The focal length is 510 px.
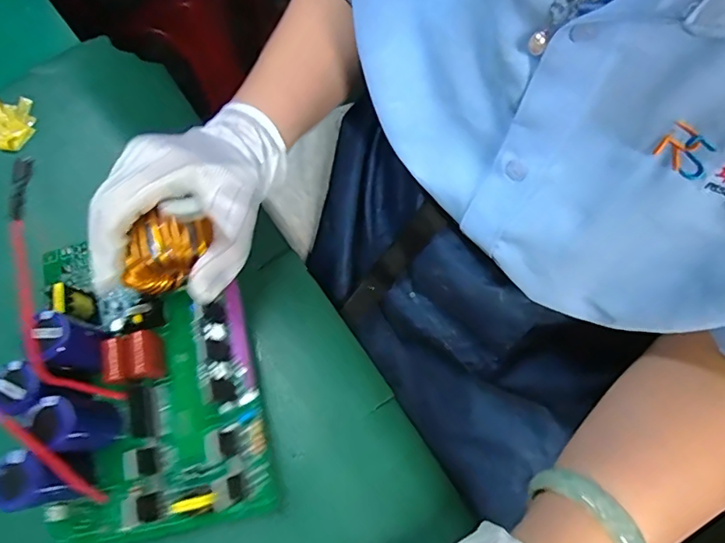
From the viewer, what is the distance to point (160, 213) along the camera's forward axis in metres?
0.280

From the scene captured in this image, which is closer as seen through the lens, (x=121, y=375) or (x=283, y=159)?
(x=121, y=375)

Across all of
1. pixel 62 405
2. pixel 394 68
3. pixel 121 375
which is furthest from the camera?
pixel 394 68

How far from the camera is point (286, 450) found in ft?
1.009

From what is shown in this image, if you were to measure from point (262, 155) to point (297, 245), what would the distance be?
0.197m

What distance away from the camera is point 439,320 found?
0.456m

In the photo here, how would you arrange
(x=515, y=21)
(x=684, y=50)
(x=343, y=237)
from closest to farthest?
(x=684, y=50) → (x=515, y=21) → (x=343, y=237)

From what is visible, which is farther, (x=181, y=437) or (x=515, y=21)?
(x=181, y=437)

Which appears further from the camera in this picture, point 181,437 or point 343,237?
point 343,237

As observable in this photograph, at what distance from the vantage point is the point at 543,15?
0.227 metres

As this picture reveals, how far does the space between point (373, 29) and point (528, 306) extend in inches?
8.88

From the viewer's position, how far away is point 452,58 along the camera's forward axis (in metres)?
0.301

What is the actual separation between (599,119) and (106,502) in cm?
34.3

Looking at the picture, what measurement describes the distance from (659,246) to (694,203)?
0.031 metres

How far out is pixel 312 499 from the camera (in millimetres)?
301

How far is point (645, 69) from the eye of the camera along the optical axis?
0.227 m

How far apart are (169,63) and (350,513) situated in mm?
863

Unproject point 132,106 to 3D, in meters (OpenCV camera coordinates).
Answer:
(-0.193, -0.139, 0.411)

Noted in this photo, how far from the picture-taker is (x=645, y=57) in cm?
22.4

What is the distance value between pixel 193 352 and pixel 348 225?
0.214m

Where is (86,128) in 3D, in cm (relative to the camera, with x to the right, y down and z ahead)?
(-22.5, -11.7, 39.8)

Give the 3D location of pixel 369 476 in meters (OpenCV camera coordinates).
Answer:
(0.004, 0.125, 0.309)

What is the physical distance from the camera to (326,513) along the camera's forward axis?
30.0cm
